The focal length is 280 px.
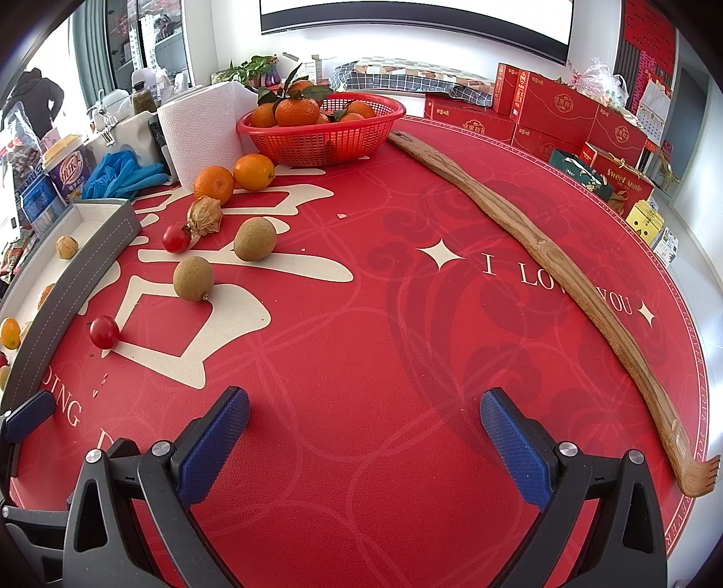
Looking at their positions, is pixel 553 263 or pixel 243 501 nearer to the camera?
pixel 243 501

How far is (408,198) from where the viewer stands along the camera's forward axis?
20.3 centimetres

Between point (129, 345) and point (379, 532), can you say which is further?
point (129, 345)

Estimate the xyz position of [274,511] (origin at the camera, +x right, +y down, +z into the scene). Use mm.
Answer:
(-35, 79, 84)

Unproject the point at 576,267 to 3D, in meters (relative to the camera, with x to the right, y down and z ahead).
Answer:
(0.149, -0.029, 0.152)

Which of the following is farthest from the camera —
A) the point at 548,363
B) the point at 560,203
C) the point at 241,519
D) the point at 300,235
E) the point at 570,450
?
the point at 560,203

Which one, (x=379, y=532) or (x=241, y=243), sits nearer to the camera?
(x=379, y=532)

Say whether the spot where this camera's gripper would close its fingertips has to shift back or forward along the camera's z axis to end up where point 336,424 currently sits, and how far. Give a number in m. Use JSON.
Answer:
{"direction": "back", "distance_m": 0.022}

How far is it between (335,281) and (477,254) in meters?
0.09

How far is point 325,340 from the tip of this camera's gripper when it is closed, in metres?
0.03

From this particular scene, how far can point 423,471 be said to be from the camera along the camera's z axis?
0.313 feet

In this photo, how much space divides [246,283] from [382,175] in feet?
0.50

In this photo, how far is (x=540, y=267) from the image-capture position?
162mm

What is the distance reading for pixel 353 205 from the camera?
0.641 ft

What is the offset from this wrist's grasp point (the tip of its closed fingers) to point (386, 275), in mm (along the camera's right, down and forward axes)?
(11, -55, 25)

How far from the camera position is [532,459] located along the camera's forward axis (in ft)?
0.21

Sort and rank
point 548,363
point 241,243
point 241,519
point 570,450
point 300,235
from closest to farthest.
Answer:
point 570,450, point 241,519, point 548,363, point 241,243, point 300,235

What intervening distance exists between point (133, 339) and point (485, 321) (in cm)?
20.6

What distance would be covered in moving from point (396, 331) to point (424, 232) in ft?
0.26

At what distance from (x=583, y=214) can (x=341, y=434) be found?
0.30 metres

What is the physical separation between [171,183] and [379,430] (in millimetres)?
327

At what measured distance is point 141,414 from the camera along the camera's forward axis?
0.334 ft

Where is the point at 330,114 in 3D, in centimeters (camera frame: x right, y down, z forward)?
(-3.5, -20.5, 24.0)

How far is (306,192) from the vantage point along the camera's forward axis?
208mm

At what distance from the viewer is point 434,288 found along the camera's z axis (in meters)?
0.15

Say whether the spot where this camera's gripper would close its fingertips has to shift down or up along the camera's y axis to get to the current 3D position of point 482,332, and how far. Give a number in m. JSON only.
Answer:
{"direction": "up", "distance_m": 0.025}

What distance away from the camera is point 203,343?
0.420 feet
